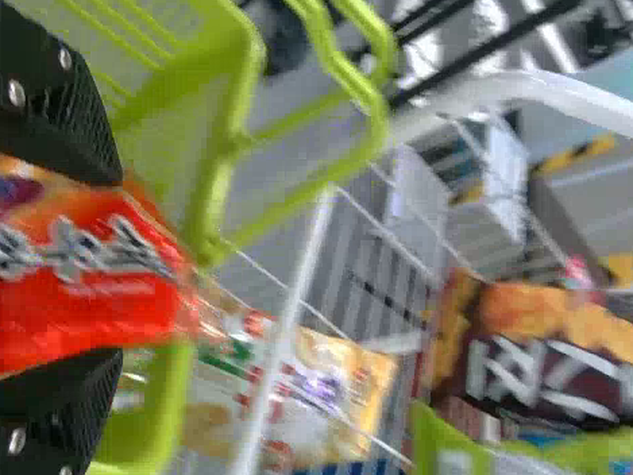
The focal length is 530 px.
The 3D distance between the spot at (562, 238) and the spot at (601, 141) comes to 92 cm.
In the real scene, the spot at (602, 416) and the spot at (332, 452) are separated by 25 cm, point to point.
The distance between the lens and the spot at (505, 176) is 201 cm.
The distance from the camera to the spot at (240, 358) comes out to 55 cm.
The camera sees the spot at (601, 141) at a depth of 208 cm.
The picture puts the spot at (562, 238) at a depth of 138 cm.
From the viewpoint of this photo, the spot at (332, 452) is 51 cm away.
